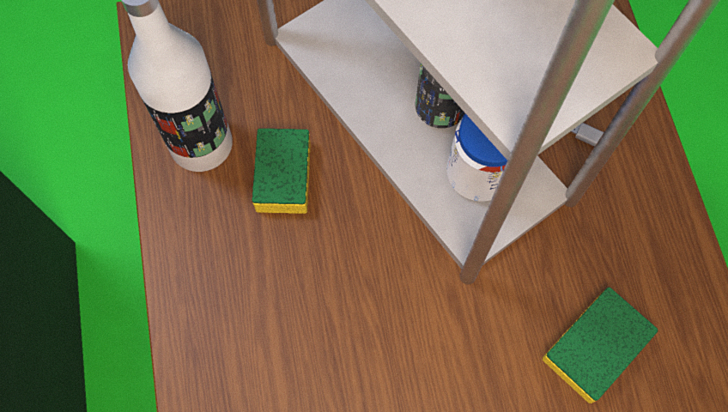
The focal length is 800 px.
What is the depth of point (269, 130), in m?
0.935
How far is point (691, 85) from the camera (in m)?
1.953
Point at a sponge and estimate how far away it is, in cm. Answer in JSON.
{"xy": [600, 345], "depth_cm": 85.5}
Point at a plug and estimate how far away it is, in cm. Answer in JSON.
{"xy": [587, 134], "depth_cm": 96.4}
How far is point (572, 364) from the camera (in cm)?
84.8
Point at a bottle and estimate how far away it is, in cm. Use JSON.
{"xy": [177, 88], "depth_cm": 77.9}
